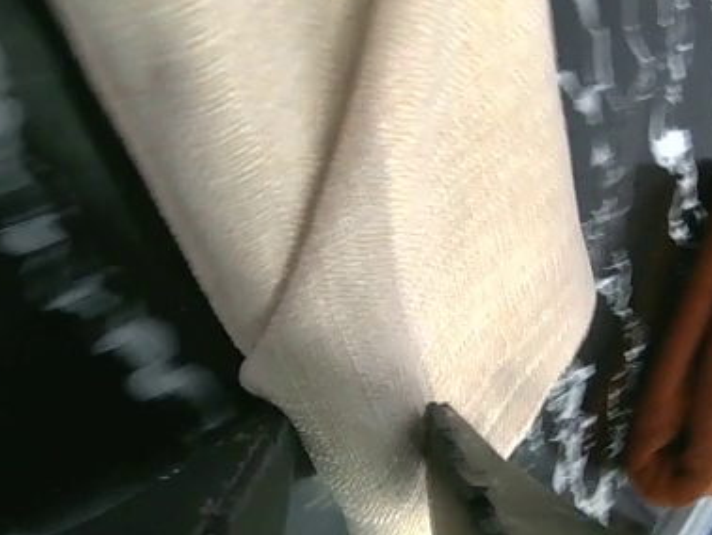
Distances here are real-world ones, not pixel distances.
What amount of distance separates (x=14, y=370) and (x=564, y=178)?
110 millimetres

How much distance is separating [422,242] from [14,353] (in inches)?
2.59

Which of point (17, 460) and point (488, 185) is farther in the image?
point (488, 185)

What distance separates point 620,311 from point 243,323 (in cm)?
19.6

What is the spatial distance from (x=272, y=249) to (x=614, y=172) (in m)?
0.164

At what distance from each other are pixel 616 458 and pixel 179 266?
0.248m

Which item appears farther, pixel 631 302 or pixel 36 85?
pixel 631 302

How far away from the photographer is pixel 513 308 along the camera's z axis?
0.490 ft

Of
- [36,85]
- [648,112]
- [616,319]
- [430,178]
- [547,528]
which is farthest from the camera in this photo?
[616,319]

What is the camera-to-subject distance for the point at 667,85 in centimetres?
24.9

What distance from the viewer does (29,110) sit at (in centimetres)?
10.1

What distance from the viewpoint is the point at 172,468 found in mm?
134

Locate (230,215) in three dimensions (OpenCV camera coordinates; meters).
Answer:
(-0.017, -0.007, 0.101)

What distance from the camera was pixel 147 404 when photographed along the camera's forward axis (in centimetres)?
12.7

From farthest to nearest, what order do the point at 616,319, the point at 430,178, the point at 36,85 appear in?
the point at 616,319, the point at 430,178, the point at 36,85

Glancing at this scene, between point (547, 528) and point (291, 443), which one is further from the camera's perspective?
point (291, 443)

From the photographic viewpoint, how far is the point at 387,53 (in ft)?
0.359

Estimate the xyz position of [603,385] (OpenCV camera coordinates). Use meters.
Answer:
(0.095, 0.045, 0.277)

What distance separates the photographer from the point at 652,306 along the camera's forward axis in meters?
0.293

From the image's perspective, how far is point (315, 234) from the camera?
0.108 m

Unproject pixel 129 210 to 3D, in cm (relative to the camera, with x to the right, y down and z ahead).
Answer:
(-3.5, -0.9, 11.6)

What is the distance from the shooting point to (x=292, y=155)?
0.337ft

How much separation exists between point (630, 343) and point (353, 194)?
21.0cm
